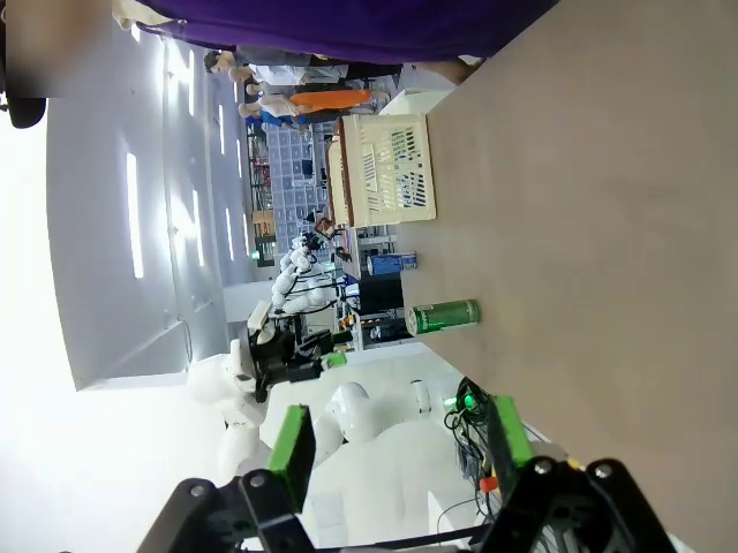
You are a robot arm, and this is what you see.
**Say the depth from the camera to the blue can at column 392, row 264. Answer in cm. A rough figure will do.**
105 cm.

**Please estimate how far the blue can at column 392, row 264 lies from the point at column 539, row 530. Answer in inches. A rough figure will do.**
39 in.

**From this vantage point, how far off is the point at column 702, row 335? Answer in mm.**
271 mm.

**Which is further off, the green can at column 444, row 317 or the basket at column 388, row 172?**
The basket.

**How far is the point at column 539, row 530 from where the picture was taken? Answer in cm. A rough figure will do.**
8 cm.

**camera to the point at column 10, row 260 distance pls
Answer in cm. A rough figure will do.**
160 cm.

